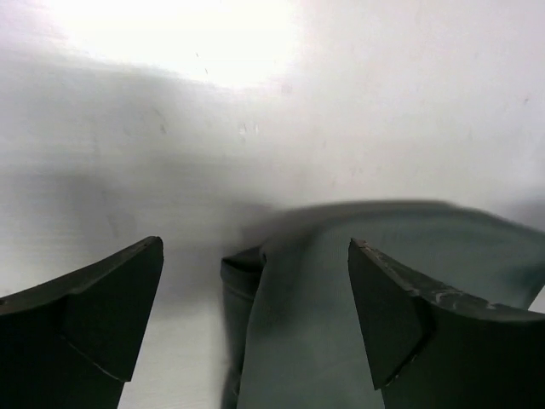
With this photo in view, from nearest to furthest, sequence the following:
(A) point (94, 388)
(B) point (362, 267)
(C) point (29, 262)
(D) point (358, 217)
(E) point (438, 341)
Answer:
(E) point (438, 341), (A) point (94, 388), (B) point (362, 267), (C) point (29, 262), (D) point (358, 217)

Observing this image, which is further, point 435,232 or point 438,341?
point 435,232

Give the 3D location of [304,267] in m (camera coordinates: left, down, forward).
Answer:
(-0.024, 0.038, 0.211)

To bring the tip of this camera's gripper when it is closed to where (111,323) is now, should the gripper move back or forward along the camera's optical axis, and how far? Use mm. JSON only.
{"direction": "back", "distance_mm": 48}

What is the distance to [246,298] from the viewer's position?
0.21 metres

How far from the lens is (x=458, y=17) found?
0.20m

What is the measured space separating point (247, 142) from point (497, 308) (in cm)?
14.2

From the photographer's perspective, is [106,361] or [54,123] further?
[54,123]

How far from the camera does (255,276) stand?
0.21 meters

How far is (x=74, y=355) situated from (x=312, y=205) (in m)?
0.16

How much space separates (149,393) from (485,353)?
0.23 m

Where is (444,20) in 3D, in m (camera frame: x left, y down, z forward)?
(-0.108, -0.113, 0.199)

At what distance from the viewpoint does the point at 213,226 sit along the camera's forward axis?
199 millimetres

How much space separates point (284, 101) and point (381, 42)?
0.07 metres

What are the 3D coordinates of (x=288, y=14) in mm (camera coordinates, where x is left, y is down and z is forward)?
(-11, -99, 170)

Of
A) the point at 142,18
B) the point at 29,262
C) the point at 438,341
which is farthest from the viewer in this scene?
the point at 29,262

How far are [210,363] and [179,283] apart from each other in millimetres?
73

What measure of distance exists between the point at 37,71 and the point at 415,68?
0.20 metres

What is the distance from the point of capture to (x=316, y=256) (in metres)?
0.21

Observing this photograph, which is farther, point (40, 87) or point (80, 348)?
point (40, 87)

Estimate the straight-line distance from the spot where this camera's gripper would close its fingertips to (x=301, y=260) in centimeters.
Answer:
6.7

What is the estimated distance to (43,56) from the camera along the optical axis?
144mm

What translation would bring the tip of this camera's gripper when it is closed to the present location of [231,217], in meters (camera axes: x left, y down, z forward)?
(0.015, -0.011, 0.051)

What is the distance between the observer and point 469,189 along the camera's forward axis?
0.844 feet

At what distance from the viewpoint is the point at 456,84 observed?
0.717 feet

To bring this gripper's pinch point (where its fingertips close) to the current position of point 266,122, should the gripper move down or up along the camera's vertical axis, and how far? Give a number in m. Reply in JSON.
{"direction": "up", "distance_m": 0.064}

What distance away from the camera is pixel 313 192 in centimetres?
21.2
